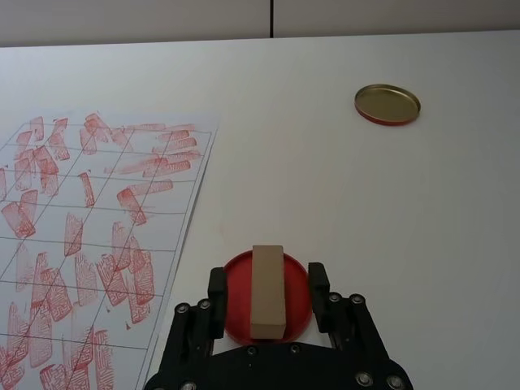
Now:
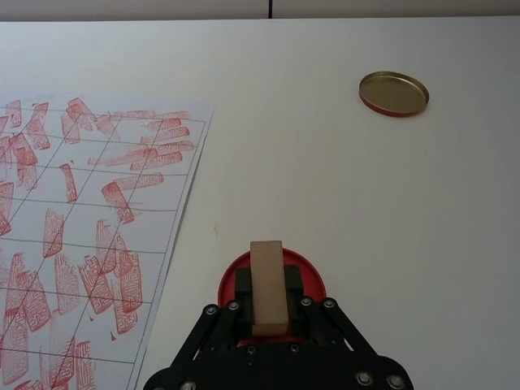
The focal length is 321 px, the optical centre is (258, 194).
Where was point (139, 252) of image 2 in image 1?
[151, 250]
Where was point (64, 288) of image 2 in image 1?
[83, 283]
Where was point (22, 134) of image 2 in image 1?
[44, 147]
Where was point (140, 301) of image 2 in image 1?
[153, 294]
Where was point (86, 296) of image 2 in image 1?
[103, 290]
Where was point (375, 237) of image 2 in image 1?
[370, 235]
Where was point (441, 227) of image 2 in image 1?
[432, 226]
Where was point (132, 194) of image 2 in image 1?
[145, 199]
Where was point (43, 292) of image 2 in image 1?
[65, 287]
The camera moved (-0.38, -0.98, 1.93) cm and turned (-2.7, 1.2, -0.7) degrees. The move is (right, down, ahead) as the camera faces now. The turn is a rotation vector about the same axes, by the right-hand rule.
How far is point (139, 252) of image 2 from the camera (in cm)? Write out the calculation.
In image 1: (151, 250)
Lens distortion: small
With the camera's turn undone = (151, 250) rotated by (2.7, -1.2, 0.7) degrees = (144, 234)
Shift in y = 234 - 252 = -18 px
Pixels from centre = 234 - 194 = 40 px
Depth = (focal length × move down - pixels from centre × move ahead) / shift = (321 × (-0.98) - 40 × 1.93) / (-18) = (-314.58 - 77.2) / (-18) = -391.78 / (-18) = 21.8 cm
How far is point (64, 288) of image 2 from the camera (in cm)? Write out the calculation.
In image 1: (83, 283)
Lens distortion: small
With the camera's turn undone = (83, 283) rotated by (2.7, -1.2, 0.7) degrees = (75, 266)
Shift in y = 266 - 288 = -22 px
Pixels from centre = 266 - 194 = 72 px
Depth = (focal length × move down - pixels from centre × move ahead) / shift = (321 × (-0.98) - 72 × 1.93) / (-22) = (-314.58 - 138.96) / (-22) = -453.54 / (-22) = 20.6 cm
